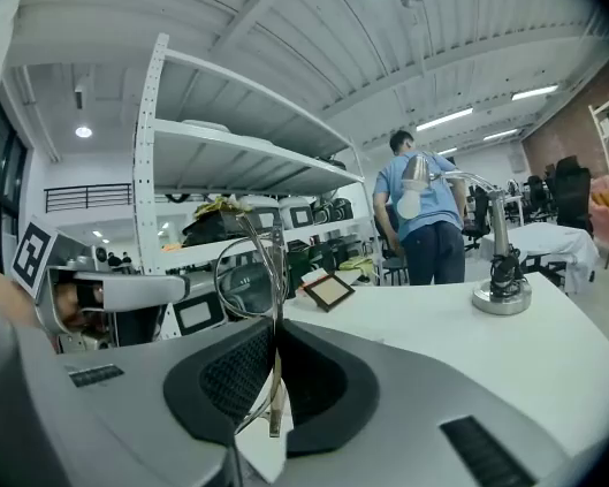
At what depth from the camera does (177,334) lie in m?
0.367

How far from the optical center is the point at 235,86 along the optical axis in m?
0.655

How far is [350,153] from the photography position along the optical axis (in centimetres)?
423.6

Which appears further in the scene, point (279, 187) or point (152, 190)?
point (279, 187)

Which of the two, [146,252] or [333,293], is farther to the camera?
[333,293]

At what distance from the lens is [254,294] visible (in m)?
0.775

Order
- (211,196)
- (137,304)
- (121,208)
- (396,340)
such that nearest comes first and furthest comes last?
(137,304)
(396,340)
(211,196)
(121,208)

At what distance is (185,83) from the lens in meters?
0.515

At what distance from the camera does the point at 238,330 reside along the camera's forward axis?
9.2 cm

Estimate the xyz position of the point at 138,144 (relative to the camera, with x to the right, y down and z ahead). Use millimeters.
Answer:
(-452, -271, 305)

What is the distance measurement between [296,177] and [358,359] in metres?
1.273

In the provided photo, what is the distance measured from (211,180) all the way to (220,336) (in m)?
1.065

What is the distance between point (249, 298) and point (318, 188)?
129.6 cm

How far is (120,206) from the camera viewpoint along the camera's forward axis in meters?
3.512

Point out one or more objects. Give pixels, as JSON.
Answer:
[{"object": "glasses", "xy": [253, 266]}]

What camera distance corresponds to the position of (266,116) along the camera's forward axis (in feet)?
3.242

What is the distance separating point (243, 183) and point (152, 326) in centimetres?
114.2

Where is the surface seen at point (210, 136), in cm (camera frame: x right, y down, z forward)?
(-32.4, -37.7, 48.7)
